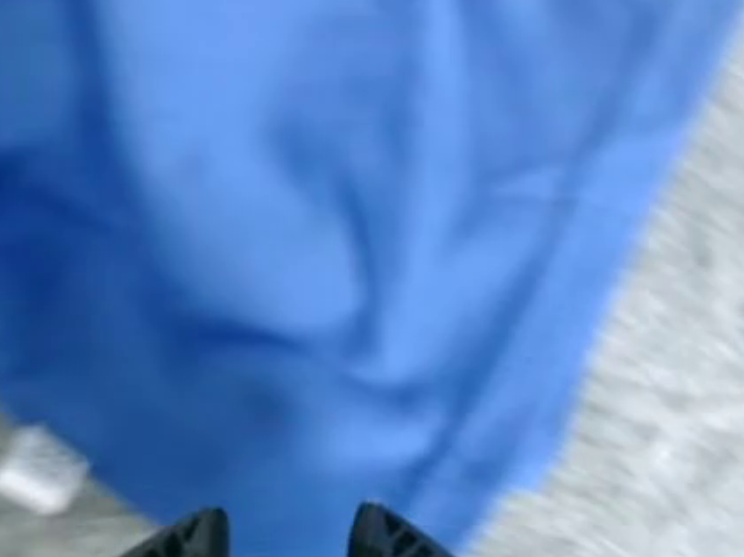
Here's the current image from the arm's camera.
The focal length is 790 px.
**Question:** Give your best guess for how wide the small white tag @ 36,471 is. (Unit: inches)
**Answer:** approx. 0.7 in

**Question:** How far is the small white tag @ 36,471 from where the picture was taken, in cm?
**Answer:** approx. 16.9 cm

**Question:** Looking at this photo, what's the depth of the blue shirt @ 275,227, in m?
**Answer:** approx. 0.174 m

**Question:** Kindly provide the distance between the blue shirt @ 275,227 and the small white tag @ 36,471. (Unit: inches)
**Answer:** approx. 2.9 in

